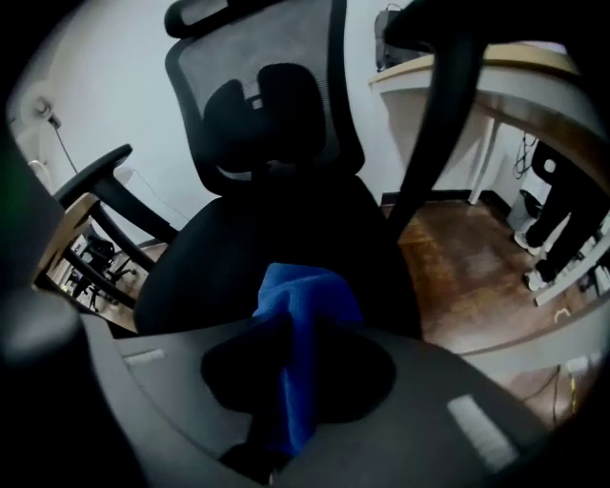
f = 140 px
### In this image, which is closer: point (x=421, y=212) or point (x=301, y=308)?
Closer: point (x=301, y=308)

### What's the camera depth reading for the soft blue cloth at pixel (x=307, y=300)?
Approximately 10.0 centimeters.

### What distance is point (x=284, y=368) from the camera at?
That's 8.4 centimeters.

### how about point (x=332, y=309), is it farther than 19 centimeters from the camera
(yes/no)
No

### How far would I have to move to get from the soft blue cloth at pixel (x=307, y=300) to point (x=318, y=299) in a straight line?
Somewhere around 0.9 centimeters.

### Please report the distance between the lens and point (x=300, y=324).
I'd say 9.3 centimeters.

### At what distance from the camera does point (x=318, y=299) appear?
Close to 10.2 centimeters.

